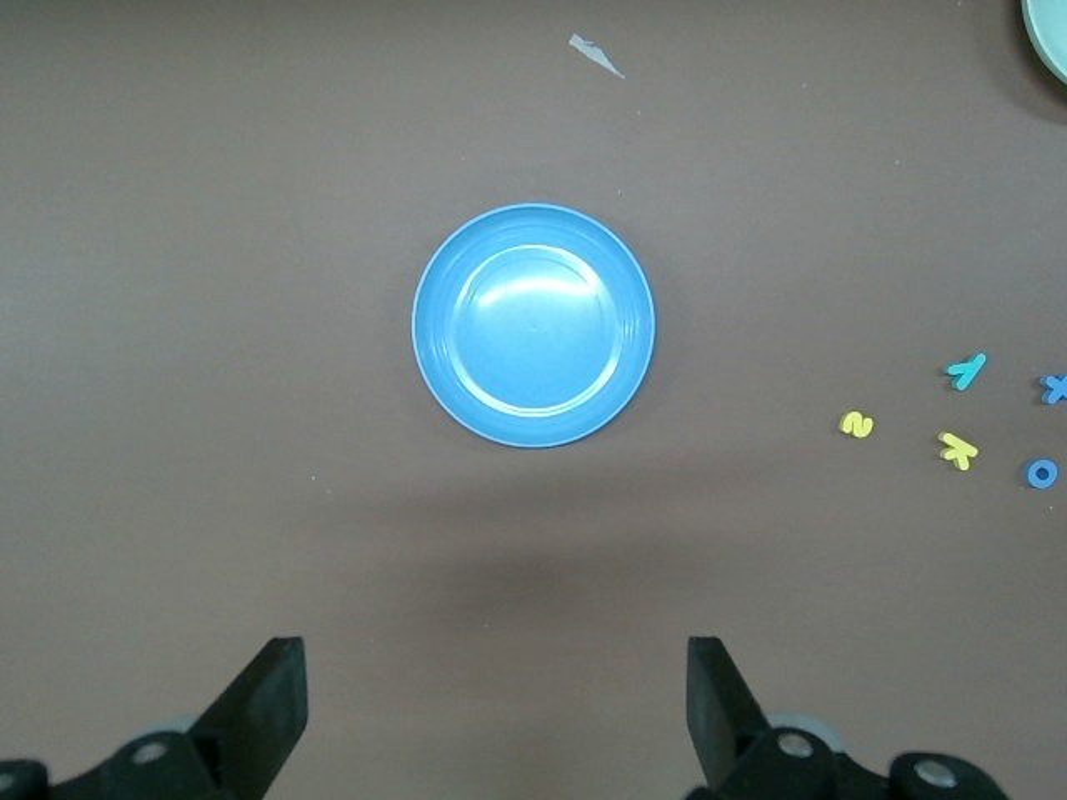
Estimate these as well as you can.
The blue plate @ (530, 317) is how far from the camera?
54.1 centimeters
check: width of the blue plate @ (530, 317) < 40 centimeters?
yes
